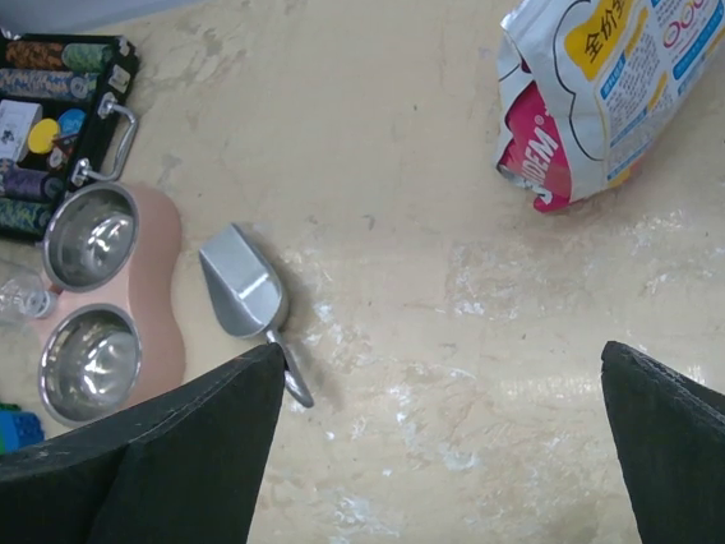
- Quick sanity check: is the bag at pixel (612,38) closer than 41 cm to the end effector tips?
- Yes.
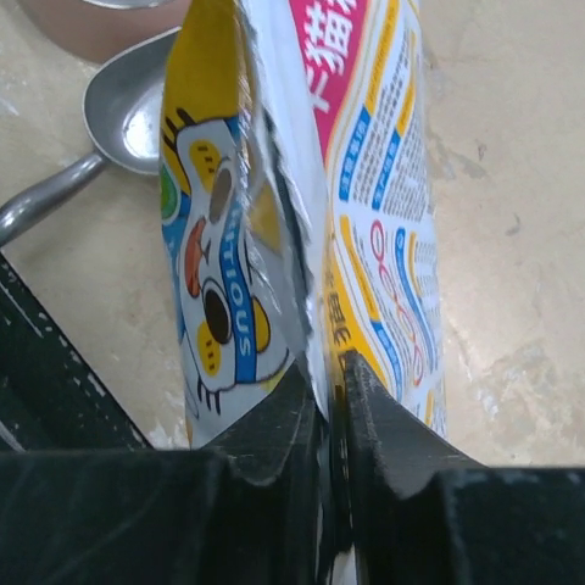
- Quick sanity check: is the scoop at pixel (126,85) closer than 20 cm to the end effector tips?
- No.
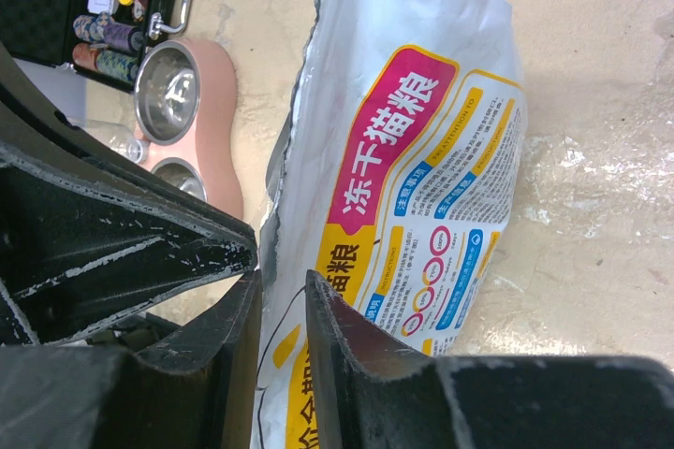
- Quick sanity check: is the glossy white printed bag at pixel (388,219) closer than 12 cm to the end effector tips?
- Yes.
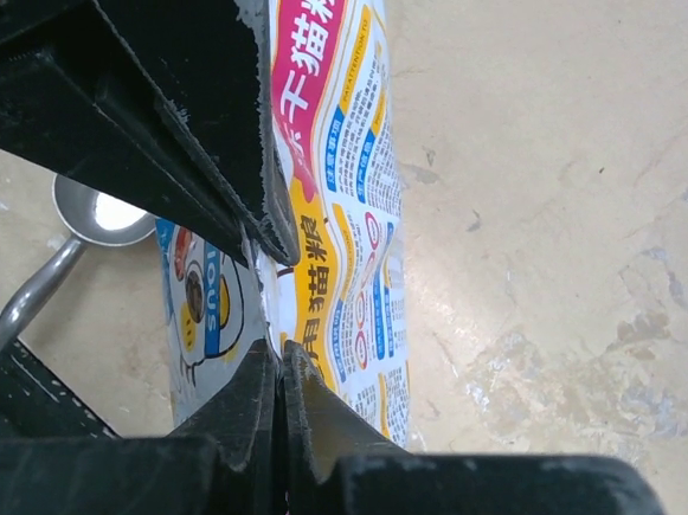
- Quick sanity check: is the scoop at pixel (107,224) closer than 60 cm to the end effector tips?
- Yes.
